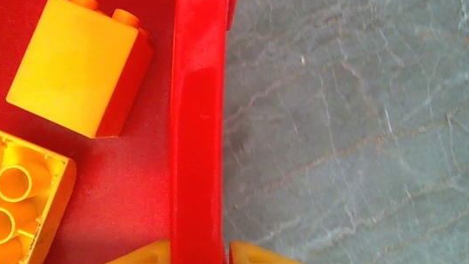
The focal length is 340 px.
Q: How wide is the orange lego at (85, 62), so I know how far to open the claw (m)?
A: 0.040 m
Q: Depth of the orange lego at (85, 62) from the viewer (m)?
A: 0.109 m
